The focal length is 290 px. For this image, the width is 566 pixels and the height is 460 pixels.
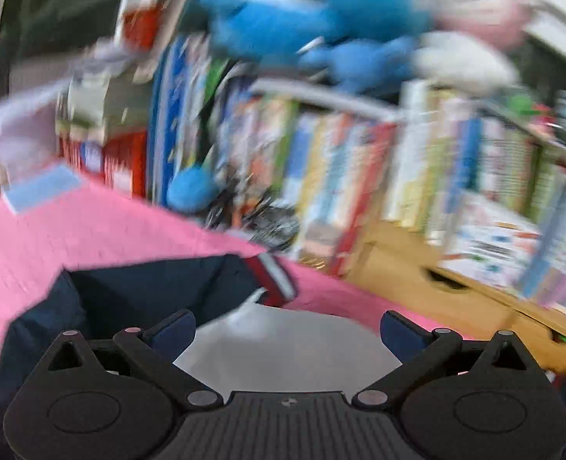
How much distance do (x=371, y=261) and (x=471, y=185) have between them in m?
0.170

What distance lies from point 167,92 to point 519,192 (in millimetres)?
510

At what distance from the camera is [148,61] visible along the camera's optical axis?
0.359 m

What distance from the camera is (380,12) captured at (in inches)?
10.00

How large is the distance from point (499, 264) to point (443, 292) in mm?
80

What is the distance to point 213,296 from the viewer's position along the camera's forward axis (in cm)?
29.5

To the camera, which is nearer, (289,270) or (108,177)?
(289,270)

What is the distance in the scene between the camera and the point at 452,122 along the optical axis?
301 mm

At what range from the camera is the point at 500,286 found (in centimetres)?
28.2

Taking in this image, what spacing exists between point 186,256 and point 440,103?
36.5cm

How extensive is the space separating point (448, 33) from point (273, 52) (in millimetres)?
239

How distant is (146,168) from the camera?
440 mm

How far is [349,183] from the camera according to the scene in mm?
358

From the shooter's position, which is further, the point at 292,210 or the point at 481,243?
the point at 292,210

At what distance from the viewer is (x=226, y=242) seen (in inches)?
16.11

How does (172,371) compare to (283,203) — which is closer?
(172,371)

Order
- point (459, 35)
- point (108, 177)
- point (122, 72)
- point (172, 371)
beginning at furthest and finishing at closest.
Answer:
point (108, 177), point (122, 72), point (459, 35), point (172, 371)

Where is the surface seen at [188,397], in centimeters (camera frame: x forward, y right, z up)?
(5.7, -2.2, -3.8)

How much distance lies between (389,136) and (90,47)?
29.39 inches

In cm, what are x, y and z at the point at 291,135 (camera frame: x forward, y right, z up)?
(37.8, 1.1, 12.8)

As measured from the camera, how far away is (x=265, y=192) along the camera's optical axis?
1.373ft

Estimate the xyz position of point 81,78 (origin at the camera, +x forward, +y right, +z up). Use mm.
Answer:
(384, -371, 285)

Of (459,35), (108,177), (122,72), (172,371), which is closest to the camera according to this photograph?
(172,371)
